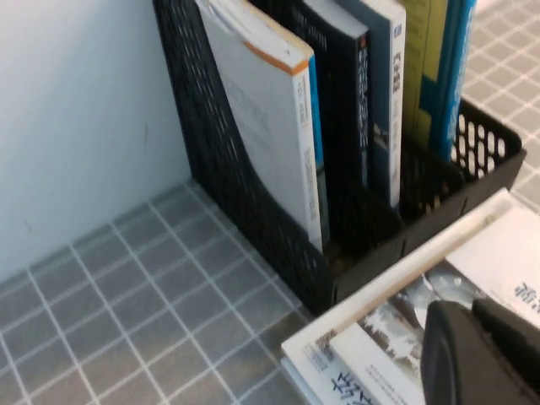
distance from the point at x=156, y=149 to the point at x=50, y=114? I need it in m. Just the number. 0.132
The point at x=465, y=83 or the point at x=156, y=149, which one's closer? point at x=156, y=149
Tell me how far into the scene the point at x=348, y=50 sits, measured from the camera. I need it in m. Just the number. 0.388
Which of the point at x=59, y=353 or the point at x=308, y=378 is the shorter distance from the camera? point at x=308, y=378
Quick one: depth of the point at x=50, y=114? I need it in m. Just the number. 0.480
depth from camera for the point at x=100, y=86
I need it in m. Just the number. 0.495
